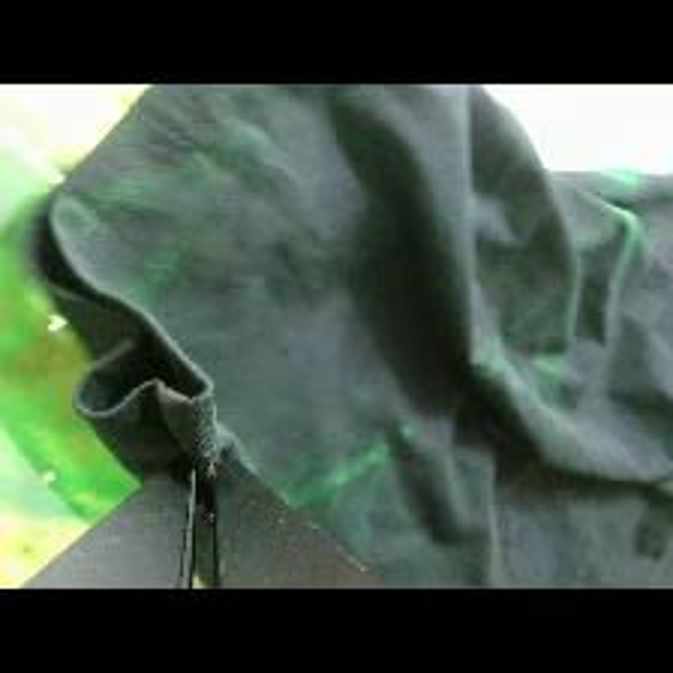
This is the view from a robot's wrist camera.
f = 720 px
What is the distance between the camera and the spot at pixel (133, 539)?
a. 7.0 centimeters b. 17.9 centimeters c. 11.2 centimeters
c
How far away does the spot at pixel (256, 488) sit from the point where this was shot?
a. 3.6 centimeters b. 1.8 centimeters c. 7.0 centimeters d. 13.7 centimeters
d
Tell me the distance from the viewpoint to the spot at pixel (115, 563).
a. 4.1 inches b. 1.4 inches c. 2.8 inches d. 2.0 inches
a
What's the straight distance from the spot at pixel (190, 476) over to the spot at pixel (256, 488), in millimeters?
14 millimeters
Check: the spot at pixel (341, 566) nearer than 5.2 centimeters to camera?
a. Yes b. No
b
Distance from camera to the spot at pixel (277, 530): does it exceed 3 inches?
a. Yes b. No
a
